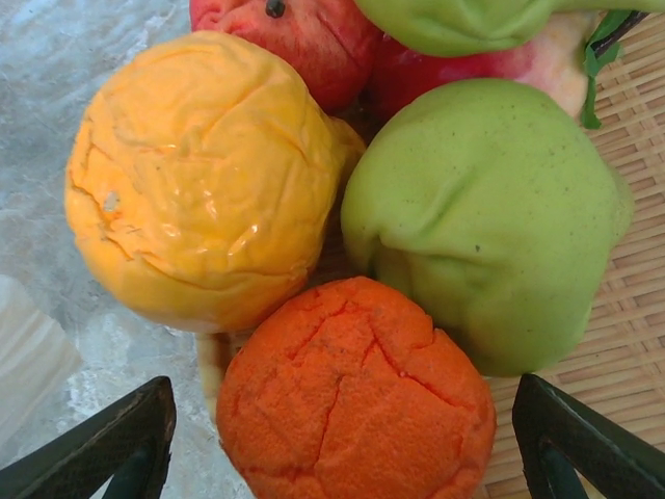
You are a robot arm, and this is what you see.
tool tip to the red apples: 91mm
the green fruit at (488,230) side relative to gripper (left/right): right
wrist-cam vertical offset from the gripper axis to the green fruit at (488,230): up: 42mm
gripper advance to level with the woven tray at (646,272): 43mm
fingertips → the yellow fruit at (198,177): 59mm
distance from camera to the green fruit at (488,230): 78mm
left-right and up-down from the gripper's centerline to the woven tray: right: 97mm, then up: 10mm
